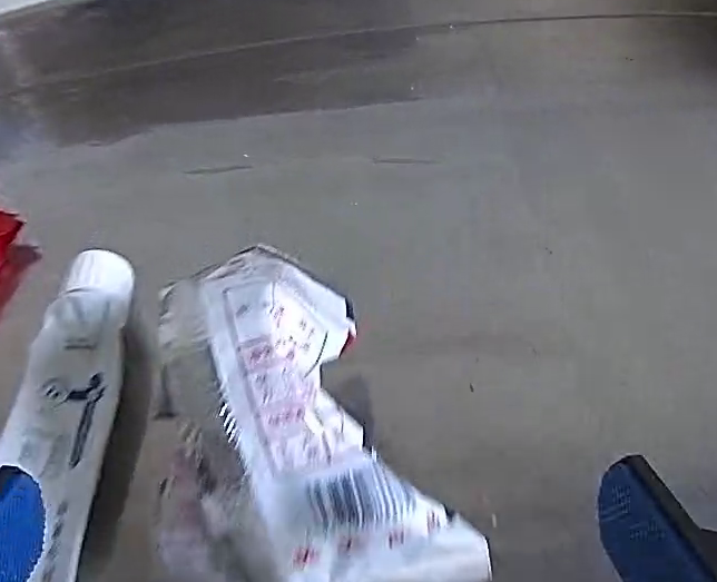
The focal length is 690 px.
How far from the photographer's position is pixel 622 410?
0.640 feet

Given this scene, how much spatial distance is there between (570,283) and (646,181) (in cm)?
6.7

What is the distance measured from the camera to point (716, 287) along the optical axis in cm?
22.0

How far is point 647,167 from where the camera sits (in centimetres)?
26.5

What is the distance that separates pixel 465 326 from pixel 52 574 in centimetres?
15.0

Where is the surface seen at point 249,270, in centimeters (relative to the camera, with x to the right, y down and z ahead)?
(-2.7, -0.5, 16.9)

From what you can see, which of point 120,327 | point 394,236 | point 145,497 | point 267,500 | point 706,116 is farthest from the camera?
point 706,116

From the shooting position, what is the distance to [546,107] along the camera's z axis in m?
0.296

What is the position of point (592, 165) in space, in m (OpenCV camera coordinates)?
(0.097, -0.051, 0.268)

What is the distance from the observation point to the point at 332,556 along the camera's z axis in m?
0.151

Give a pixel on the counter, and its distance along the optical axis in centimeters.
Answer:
(550, 165), 27.1 centimeters

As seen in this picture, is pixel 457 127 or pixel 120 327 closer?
pixel 120 327

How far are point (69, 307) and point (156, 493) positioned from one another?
0.071 m

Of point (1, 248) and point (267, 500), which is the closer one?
point (267, 500)

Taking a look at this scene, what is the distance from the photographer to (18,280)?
26.3cm

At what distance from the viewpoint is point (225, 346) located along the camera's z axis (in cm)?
14.9

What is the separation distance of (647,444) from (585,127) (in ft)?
0.502

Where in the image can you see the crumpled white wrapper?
[294,421]

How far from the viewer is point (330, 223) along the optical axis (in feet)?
0.858
